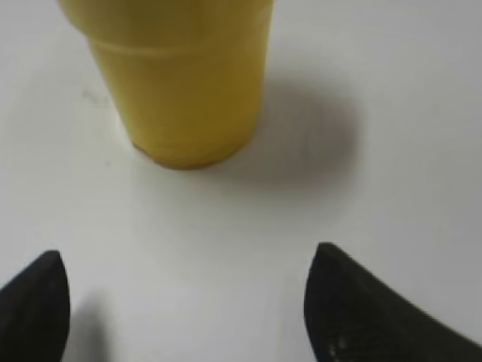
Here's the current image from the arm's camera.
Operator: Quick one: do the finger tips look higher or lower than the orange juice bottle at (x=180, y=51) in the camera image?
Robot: In the camera image, the finger tips appear lower than the orange juice bottle at (x=180, y=51).
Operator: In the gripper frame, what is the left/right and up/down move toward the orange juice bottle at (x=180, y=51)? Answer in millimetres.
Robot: The gripper should go 2mm to the left and 60mm up.
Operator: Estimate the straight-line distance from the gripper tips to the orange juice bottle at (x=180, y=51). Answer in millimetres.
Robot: About 60mm from the orange juice bottle at (x=180, y=51).
